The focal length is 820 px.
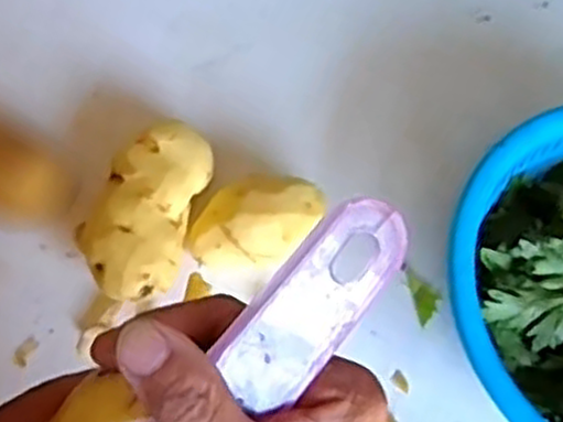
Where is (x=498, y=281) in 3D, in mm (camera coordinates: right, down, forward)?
(144, 47, 582)

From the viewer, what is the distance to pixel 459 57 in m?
0.685

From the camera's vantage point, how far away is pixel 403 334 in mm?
608

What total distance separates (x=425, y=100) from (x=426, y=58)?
0.039 m

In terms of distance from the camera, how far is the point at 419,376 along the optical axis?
1.966 feet

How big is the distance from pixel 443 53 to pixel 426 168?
108mm

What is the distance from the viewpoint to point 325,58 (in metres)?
0.663

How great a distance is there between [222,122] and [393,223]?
36.3 cm

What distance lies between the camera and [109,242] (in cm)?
53.5

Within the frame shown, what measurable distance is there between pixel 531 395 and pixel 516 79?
25.2 centimetres

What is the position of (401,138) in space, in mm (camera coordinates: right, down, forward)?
(90, -57, 645)

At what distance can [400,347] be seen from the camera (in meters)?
0.605

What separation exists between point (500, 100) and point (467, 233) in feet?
0.567

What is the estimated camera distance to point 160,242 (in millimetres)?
547

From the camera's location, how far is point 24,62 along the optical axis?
2.066 ft

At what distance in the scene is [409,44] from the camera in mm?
680

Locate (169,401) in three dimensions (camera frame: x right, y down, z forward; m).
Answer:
(-0.035, 0.058, 0.253)
